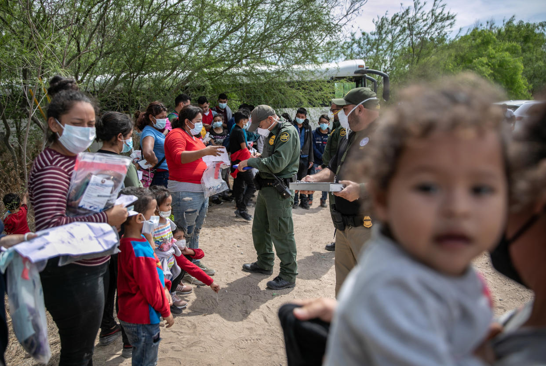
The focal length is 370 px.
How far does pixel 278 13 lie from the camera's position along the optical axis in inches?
321

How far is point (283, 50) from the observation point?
28.3ft

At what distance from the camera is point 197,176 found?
438 cm

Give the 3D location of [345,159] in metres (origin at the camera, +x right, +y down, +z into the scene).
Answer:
(0.65, -0.21, 3.30)

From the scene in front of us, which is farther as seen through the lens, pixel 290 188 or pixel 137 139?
pixel 137 139

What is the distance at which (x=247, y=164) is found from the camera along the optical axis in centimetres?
466

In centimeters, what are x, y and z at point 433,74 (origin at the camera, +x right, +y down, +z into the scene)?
(46, -31, 105)

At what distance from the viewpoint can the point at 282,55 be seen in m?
8.74

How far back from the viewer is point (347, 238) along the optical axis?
3277mm

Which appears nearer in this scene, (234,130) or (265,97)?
(234,130)

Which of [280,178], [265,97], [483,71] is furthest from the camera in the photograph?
[483,71]

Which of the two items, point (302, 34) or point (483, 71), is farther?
point (483, 71)

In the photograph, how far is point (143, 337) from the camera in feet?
8.55

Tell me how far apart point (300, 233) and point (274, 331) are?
10.8 ft

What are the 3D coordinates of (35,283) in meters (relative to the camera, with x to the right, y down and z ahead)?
(-1.12, 0.47, 1.74)

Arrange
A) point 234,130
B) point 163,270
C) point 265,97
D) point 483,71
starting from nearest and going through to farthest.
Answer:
point 163,270 < point 234,130 < point 265,97 < point 483,71

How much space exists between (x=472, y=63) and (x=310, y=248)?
88.5ft

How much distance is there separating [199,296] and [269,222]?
122 cm

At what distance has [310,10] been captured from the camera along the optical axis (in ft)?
27.1

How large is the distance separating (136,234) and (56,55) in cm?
389

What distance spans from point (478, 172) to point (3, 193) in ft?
22.1

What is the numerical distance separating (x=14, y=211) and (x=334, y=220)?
11.6ft

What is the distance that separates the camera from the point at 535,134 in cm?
80
